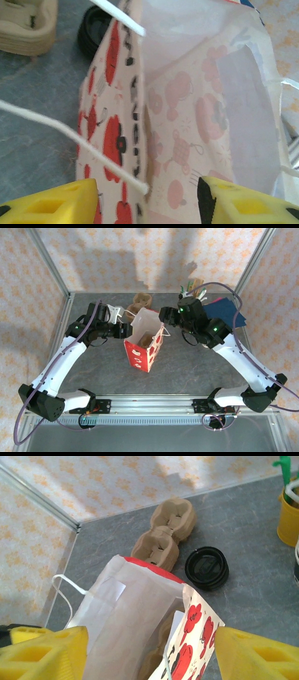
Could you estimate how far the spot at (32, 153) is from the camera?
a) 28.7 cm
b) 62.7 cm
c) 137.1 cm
a
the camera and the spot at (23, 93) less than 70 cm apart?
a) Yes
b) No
a
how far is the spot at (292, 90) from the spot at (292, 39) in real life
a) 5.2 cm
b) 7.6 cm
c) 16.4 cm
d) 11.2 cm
c
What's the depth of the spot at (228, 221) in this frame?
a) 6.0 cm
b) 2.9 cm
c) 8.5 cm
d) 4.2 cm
a
